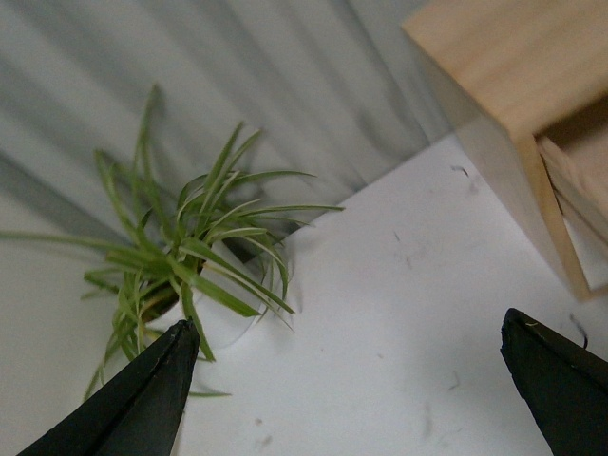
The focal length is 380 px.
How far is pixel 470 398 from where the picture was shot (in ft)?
1.091

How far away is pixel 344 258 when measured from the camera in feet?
1.791

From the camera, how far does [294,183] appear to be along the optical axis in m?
0.598

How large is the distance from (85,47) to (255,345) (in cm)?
44.1

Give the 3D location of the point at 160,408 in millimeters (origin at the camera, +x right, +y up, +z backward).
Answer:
(-30, -37, -80)

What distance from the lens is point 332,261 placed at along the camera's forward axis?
559 mm

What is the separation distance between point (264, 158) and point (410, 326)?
31.1 cm

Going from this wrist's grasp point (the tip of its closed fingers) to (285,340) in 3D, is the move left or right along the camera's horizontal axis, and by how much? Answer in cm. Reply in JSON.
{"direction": "left", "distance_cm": 3.5}

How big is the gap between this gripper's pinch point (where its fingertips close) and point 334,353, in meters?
0.376

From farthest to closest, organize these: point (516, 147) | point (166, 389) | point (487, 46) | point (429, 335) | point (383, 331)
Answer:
1. point (383, 331)
2. point (429, 335)
3. point (487, 46)
4. point (516, 147)
5. point (166, 389)

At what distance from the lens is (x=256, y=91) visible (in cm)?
50.1

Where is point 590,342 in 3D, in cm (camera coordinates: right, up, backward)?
(23.1, -8.8, -30.3)

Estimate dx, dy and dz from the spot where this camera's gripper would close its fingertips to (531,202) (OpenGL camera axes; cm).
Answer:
(14.8, 4.2, -15.9)

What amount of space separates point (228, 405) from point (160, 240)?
0.273 metres

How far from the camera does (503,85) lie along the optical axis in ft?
0.772

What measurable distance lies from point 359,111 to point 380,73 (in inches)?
2.20

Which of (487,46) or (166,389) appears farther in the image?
(487,46)

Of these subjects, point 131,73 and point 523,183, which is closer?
point 523,183

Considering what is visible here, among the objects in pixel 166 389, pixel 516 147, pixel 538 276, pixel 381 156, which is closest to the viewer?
pixel 166 389

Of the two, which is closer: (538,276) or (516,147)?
(516,147)

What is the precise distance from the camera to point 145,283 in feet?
1.784

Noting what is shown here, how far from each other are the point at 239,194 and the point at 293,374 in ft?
0.916

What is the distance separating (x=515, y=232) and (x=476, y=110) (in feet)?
0.649

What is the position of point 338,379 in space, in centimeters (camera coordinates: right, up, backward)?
(3.9, -16.7, -43.2)

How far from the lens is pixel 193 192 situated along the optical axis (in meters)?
0.574

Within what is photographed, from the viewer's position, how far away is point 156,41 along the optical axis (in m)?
0.451

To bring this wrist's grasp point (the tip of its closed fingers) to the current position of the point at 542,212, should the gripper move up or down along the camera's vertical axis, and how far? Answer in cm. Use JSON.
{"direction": "up", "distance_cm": 3.5}
